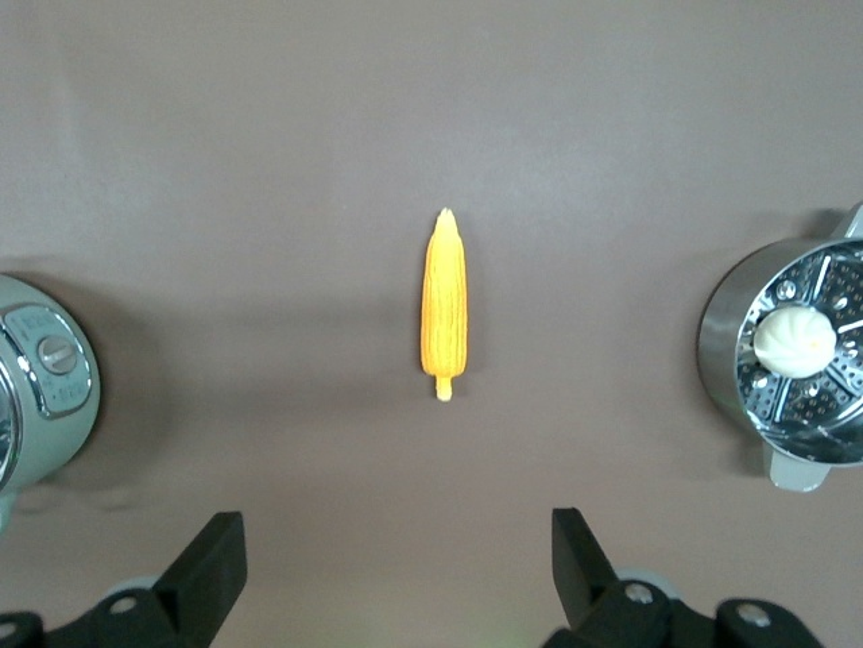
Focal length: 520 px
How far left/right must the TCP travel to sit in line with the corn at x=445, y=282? right 26 millimeters
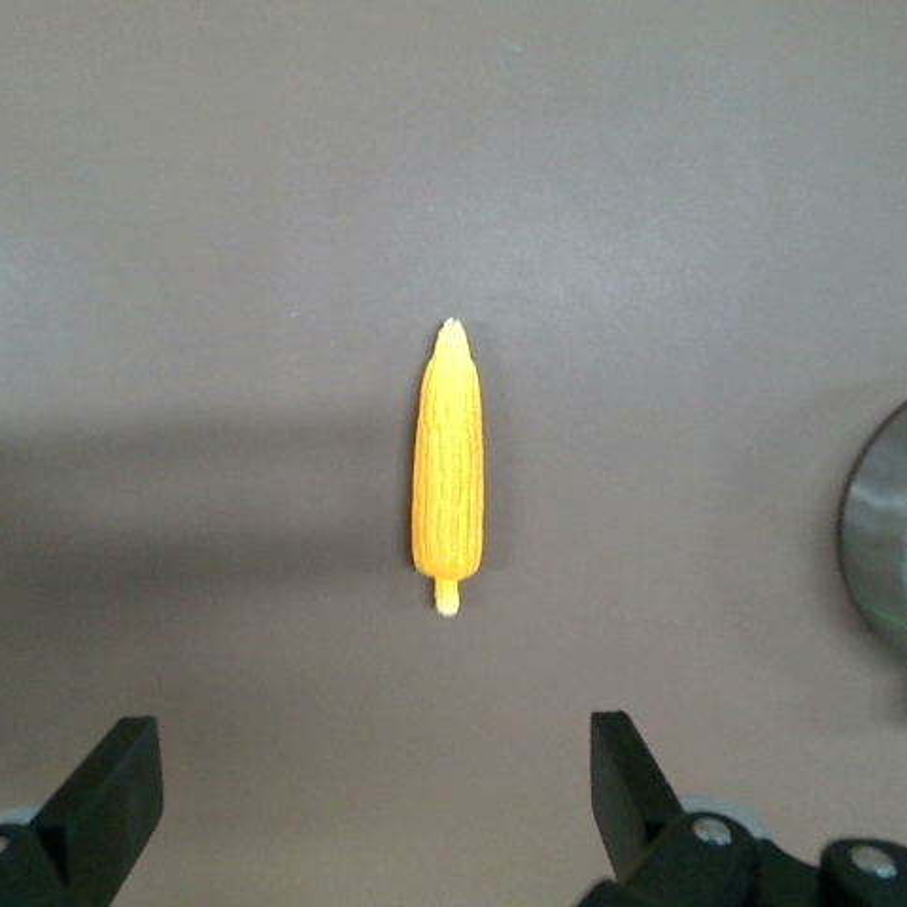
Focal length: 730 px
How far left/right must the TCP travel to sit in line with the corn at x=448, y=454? right 29 millimeters
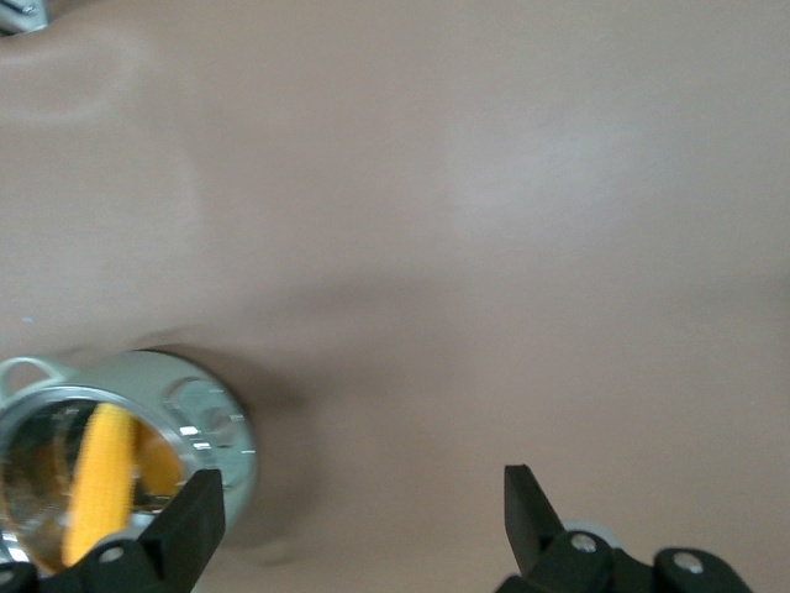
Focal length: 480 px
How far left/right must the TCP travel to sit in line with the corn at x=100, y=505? left 268 millimeters
